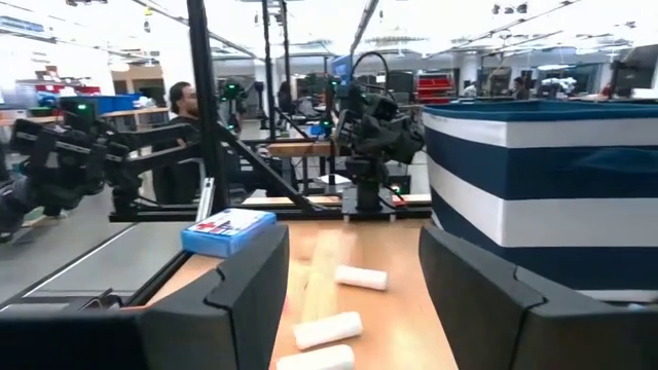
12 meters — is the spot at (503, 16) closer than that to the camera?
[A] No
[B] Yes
B
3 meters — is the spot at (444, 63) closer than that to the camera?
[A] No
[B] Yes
A
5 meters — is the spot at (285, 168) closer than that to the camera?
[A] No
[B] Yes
B
